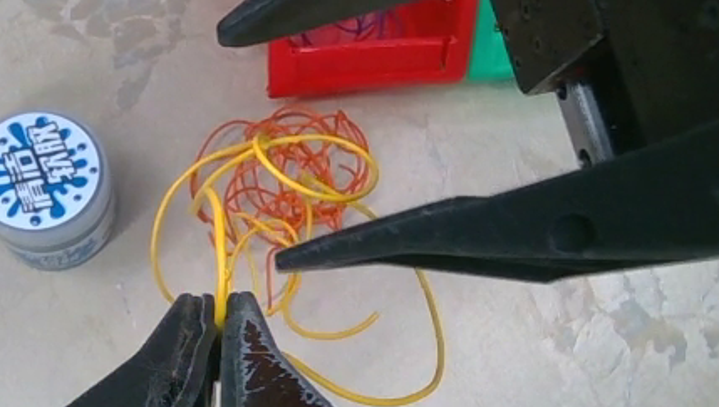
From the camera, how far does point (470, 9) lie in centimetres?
41.5

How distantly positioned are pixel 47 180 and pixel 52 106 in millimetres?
99

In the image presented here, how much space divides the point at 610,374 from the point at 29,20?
1.317 ft

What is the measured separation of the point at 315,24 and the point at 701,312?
36.2 cm

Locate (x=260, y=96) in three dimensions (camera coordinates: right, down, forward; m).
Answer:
(-0.061, -0.065, 0.435)

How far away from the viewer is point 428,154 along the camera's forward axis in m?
0.452

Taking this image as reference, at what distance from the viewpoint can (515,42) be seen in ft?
0.662

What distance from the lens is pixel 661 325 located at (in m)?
0.456

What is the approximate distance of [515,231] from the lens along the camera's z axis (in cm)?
15.0

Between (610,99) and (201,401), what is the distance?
0.458ft

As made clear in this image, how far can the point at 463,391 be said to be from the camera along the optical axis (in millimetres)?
412

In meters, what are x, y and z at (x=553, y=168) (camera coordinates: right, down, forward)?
(0.120, -0.022, 0.472)

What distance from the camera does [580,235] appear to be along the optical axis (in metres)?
0.143

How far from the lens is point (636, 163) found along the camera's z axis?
0.133 metres

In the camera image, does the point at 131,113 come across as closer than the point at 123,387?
No

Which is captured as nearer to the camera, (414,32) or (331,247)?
(331,247)

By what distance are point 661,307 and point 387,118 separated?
199 millimetres

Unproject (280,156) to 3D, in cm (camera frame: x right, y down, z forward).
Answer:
(-4.8, -2.8, 42.4)

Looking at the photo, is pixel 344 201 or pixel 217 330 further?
pixel 344 201

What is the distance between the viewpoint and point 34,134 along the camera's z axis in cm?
32.2

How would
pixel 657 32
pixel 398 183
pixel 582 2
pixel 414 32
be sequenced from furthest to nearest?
pixel 414 32 > pixel 398 183 > pixel 582 2 > pixel 657 32

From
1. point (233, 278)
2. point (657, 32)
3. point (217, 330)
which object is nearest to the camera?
point (217, 330)

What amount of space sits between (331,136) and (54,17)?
18.4 cm
